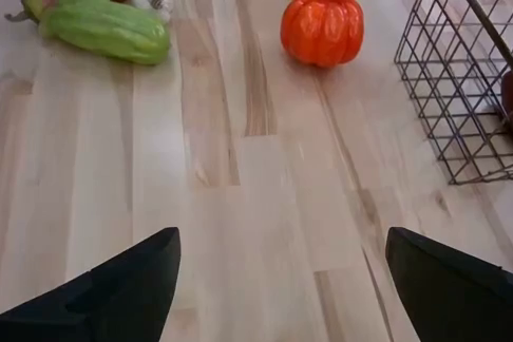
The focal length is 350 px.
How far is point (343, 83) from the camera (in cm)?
35.5
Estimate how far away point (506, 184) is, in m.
0.314
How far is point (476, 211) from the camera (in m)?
0.298
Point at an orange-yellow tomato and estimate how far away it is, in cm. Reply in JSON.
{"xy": [321, 26], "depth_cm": 31.0}
